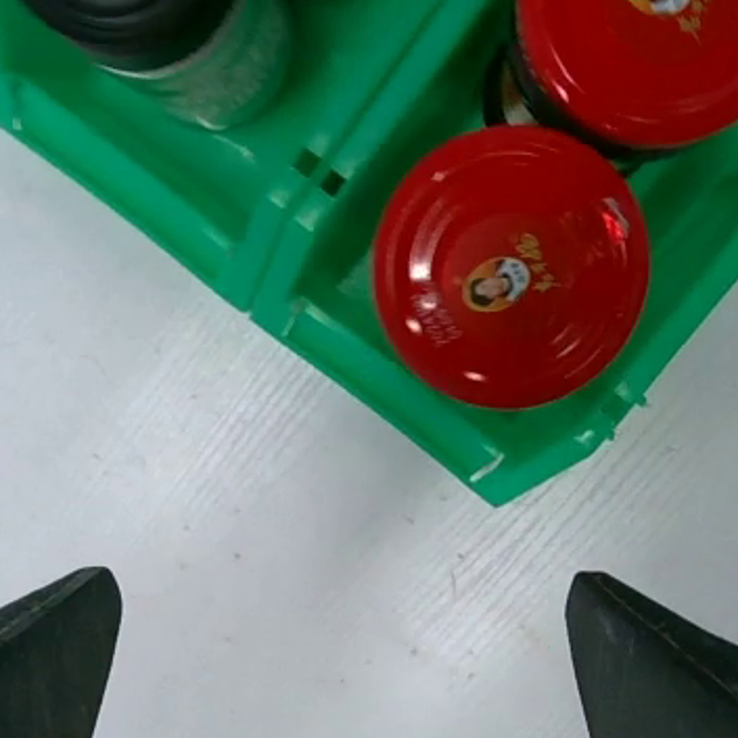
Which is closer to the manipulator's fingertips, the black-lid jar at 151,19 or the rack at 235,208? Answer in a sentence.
My pick is the black-lid jar.

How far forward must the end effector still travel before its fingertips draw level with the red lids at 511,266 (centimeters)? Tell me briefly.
Close to 8.0 cm.

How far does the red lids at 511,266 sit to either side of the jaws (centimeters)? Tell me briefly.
Should be 3.7 cm right.

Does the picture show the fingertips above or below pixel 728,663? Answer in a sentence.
The fingertips appear above pixel 728,663 in the picture.

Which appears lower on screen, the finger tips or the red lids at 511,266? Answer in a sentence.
The finger tips are lower in the image.

